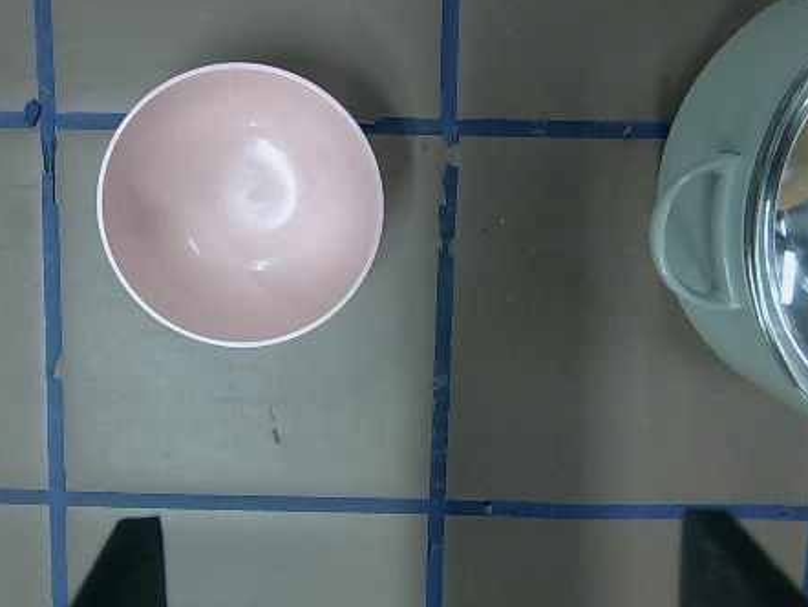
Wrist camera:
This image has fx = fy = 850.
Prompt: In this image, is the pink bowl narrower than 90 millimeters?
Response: No

